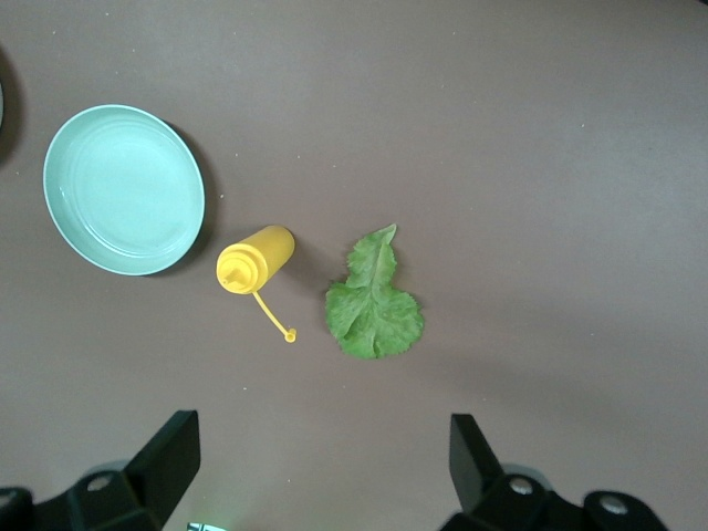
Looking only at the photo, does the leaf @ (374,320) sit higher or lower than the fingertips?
The leaf @ (374,320) is higher in the photo.
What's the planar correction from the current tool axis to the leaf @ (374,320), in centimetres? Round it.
To line the gripper up with the leaf @ (374,320) in its own frame, it should move 4 cm to the right and 5 cm down.
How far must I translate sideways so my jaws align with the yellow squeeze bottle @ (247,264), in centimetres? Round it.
The side-to-side move that centers the gripper on the yellow squeeze bottle @ (247,264) is 8 cm to the left.
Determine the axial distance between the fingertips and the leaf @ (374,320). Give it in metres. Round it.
Along the gripper's pointing direction, the leaf @ (374,320) lies ahead of the fingertips by 0.36 m.
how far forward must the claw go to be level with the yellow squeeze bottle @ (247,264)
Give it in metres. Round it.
Counting only the direction the gripper points, the yellow squeeze bottle @ (247,264) is ahead of the jaw tips by 0.22 m.
